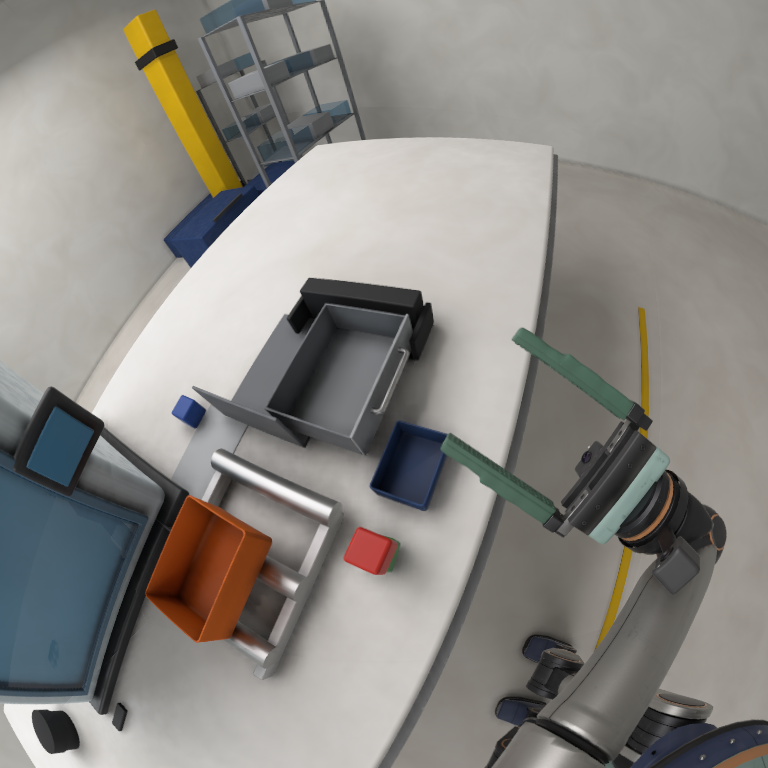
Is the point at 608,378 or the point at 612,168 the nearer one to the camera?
the point at 608,378

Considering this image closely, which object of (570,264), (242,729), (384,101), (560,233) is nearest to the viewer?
(242,729)

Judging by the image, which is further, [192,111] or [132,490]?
[192,111]

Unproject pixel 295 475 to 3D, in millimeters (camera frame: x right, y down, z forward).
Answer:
(-157, 163, 599)

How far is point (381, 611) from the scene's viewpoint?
45.4 centimetres

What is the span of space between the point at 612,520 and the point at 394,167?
50.91 inches

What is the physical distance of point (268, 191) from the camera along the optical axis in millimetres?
1257

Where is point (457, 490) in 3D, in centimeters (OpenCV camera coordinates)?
(11.5, 16.7, 52.9)

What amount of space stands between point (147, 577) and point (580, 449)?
147.1 cm

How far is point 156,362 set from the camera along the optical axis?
85.4 cm

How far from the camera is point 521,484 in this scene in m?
0.237

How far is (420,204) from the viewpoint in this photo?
954mm

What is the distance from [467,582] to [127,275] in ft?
10.760

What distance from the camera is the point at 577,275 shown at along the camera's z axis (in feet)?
5.618

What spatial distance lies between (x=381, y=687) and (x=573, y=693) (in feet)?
1.257

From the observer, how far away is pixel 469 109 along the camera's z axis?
7.714 feet

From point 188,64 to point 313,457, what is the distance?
12.687 feet

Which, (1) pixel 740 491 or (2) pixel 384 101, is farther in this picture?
(2) pixel 384 101

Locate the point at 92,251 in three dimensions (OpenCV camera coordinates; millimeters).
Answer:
(-2344, -1065, 2010)

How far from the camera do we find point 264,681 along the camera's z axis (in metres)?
0.412

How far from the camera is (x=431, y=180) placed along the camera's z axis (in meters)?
1.025

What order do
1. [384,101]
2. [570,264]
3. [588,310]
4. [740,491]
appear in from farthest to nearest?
[384,101] → [570,264] → [588,310] → [740,491]

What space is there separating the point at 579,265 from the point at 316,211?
1525mm
